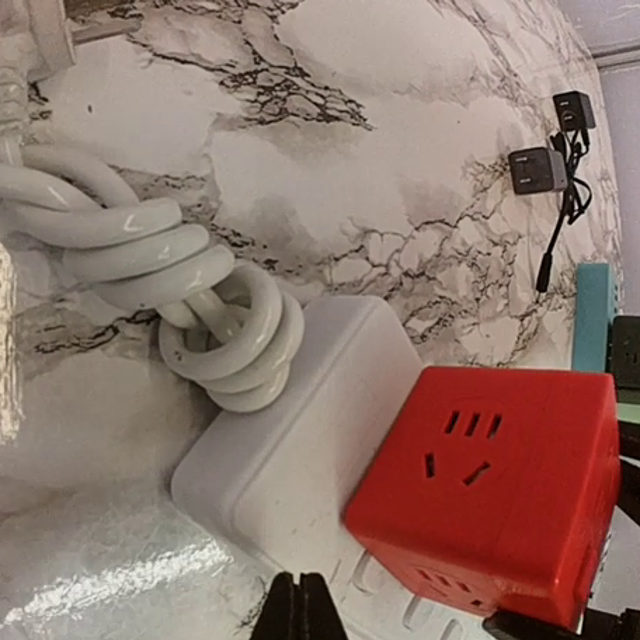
If a vertical line through the gripper splits the frame and I delete the piece holding the black adapter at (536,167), is it the left or right piece that gets deleted?
1. left
2. right
2
From the camera's perspective, if the gripper moves sideways to knock the black adapter aside, is the gripper side farthest from the black adapter its left or right?
1. right
2. left
2
Stretching a string straight from the camera to each, which of the black adapter or the red cube at (484,501) needs less string?
1. the black adapter
2. the red cube
2
Pulled directly away from the camera, would the black adapter lead the way ahead of the red cube at (484,501)?
1. yes
2. no
1
